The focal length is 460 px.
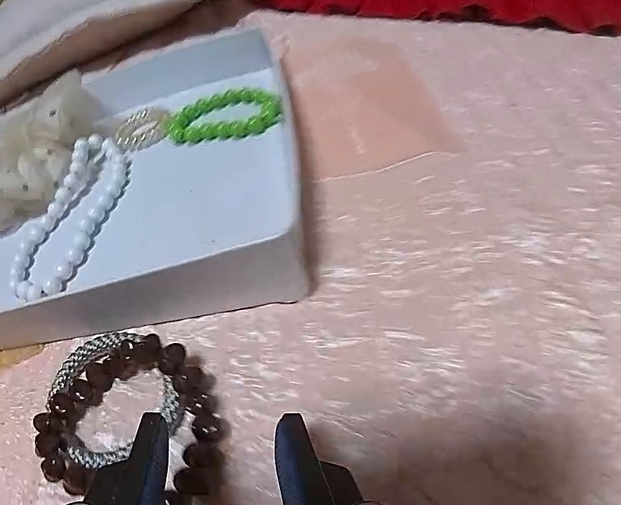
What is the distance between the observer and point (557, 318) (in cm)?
14.4

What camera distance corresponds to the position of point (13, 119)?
0.295 meters

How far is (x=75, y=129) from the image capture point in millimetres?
245

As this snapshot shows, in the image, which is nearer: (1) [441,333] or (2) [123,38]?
(1) [441,333]

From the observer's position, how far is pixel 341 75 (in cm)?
27.0

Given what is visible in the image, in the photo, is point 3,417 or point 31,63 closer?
point 3,417

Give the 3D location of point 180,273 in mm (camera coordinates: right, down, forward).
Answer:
(-43, 7, 148)

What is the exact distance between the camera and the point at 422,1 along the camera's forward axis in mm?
324

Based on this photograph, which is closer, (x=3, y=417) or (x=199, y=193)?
(x=3, y=417)

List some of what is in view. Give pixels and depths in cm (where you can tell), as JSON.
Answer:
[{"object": "white tray", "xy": [90, 316], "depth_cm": 16.0}, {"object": "cream scrunchie", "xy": [31, 161], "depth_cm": 22.8}, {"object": "dark brown bead bracelet", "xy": [127, 364]}, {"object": "white bead necklace", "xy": [68, 224]}, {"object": "silver bracelet", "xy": [90, 353]}, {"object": "green bead bracelet", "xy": [223, 117]}]

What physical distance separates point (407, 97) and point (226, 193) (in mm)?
117

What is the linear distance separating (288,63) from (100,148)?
0.450ft

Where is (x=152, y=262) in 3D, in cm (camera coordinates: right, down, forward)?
(-7.0, 0.4, 19.4)

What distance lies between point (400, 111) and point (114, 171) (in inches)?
6.37

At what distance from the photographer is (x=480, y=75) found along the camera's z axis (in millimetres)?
256

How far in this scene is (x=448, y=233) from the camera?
6.95 inches

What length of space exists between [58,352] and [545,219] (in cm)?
21.3

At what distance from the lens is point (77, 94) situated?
242mm
